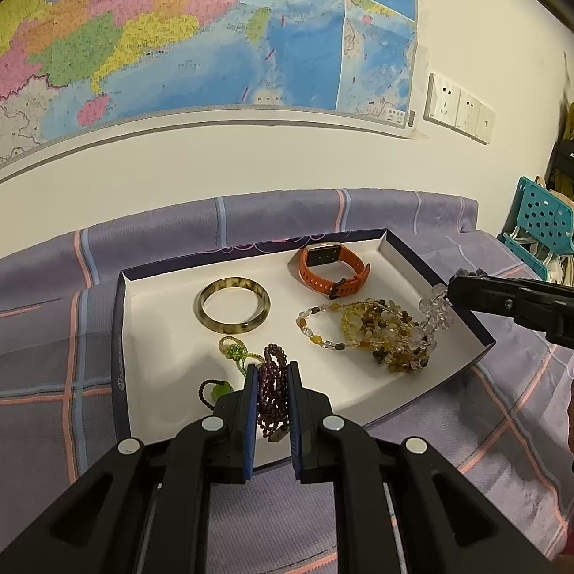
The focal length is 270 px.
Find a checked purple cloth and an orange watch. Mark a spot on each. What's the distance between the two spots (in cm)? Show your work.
Checked purple cloth: pixel (44, 387), depth ~ 15.6 cm
Orange watch: pixel (319, 254), depth ~ 27.2 cm
Offset in the image plane ~ 26.3 cm
Depth offset = 27.2 - 15.6 = 11.6 cm
Straight-line distance = sqrt(offset in the image plane**2 + depth offset**2) = sqrt(26.3**2 + 11.6**2) = 28.7 cm
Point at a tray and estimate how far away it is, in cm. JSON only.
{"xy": [164, 353], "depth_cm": 19.6}
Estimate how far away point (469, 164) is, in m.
0.40
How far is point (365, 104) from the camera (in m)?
0.27
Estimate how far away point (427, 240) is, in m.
0.35
